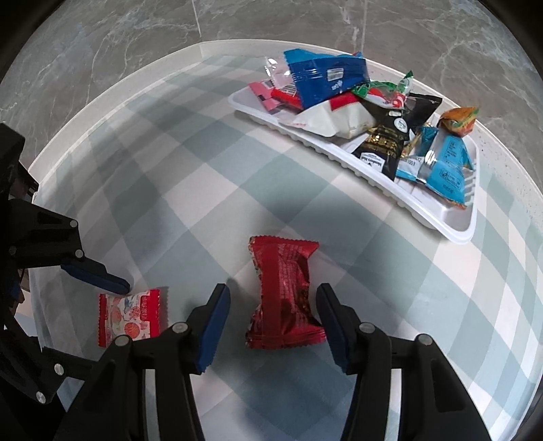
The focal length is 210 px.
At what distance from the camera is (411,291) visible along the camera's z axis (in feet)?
0.393

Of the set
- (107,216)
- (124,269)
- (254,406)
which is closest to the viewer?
(254,406)

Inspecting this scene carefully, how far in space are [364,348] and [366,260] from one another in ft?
0.260

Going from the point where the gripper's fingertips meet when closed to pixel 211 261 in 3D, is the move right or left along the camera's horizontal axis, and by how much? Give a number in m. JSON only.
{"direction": "left", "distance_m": 0.044}

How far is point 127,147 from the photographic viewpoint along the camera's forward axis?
224mm

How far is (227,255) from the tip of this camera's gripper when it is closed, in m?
0.042

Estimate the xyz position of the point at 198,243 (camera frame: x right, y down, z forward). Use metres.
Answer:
(-0.056, 0.007, 0.150)

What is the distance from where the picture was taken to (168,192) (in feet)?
0.575

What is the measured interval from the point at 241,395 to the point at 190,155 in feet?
0.715

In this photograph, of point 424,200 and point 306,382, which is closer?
point 306,382

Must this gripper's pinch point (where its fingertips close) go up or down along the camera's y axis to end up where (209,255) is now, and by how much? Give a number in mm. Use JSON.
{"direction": "up", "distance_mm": 21}

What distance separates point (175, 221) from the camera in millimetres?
160

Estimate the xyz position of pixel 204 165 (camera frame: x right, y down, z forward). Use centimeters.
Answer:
(-6.6, -6.7, 18.7)

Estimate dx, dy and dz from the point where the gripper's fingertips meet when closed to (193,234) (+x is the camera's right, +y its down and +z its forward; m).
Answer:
(-0.063, -0.037, 0.024)

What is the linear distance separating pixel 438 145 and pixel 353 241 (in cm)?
11.9

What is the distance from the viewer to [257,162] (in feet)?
0.596

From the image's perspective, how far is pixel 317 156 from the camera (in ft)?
0.593

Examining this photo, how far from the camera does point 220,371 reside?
0.109m

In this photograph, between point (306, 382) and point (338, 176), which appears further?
point (338, 176)

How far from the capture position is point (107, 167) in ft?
0.694

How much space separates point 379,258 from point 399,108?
0.137 metres

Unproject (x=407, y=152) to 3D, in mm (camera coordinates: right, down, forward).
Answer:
(126, -76, 153)

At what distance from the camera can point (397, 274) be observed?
0.417 feet

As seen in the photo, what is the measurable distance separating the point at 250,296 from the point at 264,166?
0.112m

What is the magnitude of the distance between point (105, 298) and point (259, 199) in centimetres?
15.5

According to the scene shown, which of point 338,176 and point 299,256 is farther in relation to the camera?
point 338,176

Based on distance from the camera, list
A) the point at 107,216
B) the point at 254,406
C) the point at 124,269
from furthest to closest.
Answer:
1. the point at 107,216
2. the point at 124,269
3. the point at 254,406
